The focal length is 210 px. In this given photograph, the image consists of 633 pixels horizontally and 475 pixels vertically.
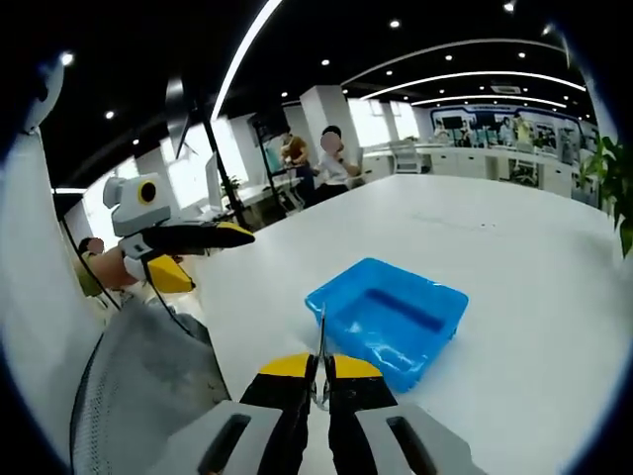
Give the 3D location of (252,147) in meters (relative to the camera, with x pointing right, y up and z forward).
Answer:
(-1.400, 2.193, 3.843)

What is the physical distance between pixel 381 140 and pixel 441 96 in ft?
8.096

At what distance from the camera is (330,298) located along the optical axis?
0.283 meters

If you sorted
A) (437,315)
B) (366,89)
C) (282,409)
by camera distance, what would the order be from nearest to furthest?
(282,409) → (437,315) → (366,89)

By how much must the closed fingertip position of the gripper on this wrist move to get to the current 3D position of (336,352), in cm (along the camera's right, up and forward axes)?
(1.7, -6.1, 11.0)

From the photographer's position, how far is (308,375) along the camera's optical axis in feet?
0.257

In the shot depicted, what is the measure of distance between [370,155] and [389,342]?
320.1cm

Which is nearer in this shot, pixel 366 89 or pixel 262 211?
pixel 262 211

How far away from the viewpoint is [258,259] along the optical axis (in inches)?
21.42

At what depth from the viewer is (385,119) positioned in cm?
469.0

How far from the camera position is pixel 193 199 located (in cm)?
347.7

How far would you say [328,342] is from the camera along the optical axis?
0.830 ft

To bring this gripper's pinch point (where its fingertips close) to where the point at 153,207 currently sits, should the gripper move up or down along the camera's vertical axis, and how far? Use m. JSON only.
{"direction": "up", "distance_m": 0.115}

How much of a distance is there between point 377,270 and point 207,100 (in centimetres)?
386.3

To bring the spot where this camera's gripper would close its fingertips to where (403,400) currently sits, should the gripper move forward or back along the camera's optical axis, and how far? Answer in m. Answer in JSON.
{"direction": "forward", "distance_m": 0.031}

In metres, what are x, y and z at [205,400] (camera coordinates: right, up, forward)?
(-0.151, -0.195, 0.194)

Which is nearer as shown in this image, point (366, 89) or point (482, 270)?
point (482, 270)

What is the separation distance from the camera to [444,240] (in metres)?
0.383

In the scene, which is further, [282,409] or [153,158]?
[153,158]

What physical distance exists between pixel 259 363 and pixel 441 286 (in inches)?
9.81

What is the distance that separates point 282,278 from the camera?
16.88 inches

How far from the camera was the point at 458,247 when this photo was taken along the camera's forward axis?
0.349 m

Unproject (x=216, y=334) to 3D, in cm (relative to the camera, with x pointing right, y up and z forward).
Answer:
(-18.0, -14.4, 31.4)

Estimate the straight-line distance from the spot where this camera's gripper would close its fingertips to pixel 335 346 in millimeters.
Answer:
131

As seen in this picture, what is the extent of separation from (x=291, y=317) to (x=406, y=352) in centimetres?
18.2

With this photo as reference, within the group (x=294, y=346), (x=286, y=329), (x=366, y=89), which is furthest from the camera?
(x=366, y=89)

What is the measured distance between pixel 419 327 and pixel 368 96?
5781 mm
